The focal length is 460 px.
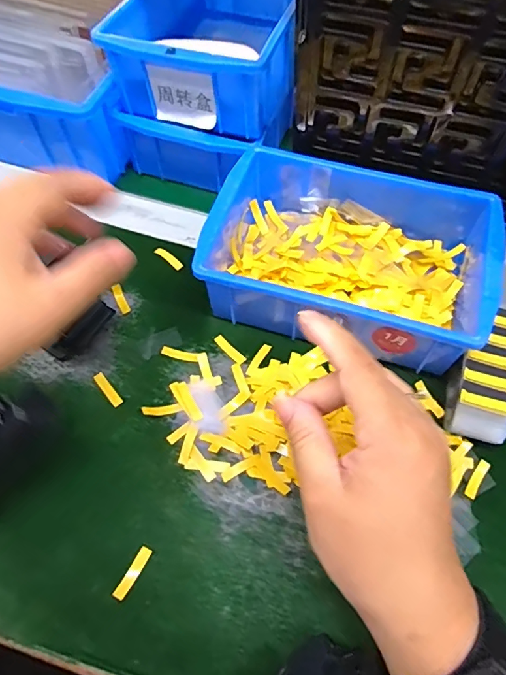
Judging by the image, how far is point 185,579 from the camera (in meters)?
0.265

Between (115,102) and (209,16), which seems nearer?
(115,102)

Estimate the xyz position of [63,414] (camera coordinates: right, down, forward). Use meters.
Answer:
(-0.131, 0.054, 0.324)

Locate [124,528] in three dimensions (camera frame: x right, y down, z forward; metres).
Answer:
(-0.079, 0.117, 0.281)

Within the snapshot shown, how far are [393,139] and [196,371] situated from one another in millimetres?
223

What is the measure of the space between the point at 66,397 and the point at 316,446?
0.675 feet

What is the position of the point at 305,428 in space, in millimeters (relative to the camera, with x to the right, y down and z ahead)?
(24, 42, 208)

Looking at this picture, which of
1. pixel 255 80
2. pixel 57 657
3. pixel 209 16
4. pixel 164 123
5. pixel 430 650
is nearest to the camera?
pixel 430 650

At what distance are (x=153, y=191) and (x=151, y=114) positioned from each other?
0.088m

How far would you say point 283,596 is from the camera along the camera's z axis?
0.259 metres

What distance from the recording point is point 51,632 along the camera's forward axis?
0.830ft

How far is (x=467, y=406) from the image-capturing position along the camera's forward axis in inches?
11.26

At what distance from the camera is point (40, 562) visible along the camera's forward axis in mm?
270

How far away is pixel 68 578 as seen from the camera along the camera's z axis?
0.265 m

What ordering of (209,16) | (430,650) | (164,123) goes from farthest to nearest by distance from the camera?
(209,16), (164,123), (430,650)

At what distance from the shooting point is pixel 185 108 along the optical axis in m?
0.375

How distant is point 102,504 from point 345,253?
0.822 feet

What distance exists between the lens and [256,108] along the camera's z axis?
35.6 centimetres

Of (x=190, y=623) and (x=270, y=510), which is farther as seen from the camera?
(x=270, y=510)

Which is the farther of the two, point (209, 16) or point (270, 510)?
point (209, 16)

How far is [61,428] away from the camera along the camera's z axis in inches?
12.51

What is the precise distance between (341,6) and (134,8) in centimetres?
19.5

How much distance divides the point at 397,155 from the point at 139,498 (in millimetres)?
307
